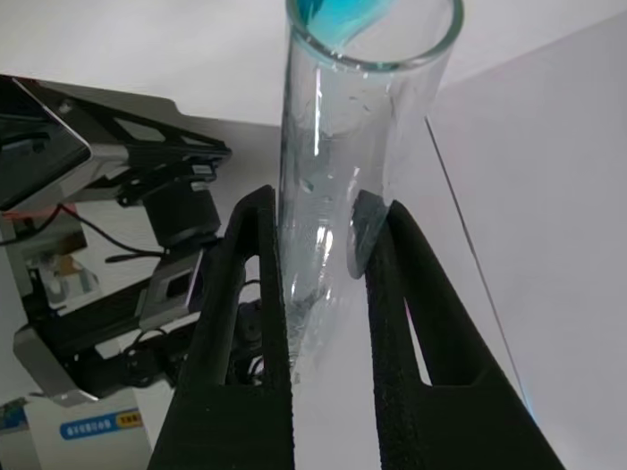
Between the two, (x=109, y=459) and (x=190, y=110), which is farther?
(x=109, y=459)

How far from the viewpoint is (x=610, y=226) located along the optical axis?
2.467 ft

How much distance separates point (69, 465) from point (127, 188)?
3.175m

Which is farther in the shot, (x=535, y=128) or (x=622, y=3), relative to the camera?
(x=535, y=128)

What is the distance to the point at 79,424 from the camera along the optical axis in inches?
126.70

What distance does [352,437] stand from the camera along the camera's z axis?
2.935 ft

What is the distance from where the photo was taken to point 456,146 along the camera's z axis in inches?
32.21

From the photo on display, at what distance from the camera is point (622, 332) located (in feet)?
2.489

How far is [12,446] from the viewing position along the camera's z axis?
3.344 meters

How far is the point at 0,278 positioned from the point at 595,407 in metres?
2.059

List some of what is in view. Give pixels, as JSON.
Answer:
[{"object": "slim clear test tube", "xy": [343, 143]}]

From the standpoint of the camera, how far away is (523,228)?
79.4cm

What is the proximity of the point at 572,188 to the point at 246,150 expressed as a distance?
44.1 cm

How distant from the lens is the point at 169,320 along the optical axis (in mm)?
715

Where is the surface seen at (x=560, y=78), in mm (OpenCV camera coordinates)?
(311, -199, 753)

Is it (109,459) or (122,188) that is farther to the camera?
(109,459)

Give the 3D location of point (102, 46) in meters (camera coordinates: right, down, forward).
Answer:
(-0.125, -0.111, 0.330)

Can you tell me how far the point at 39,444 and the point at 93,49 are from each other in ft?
11.951
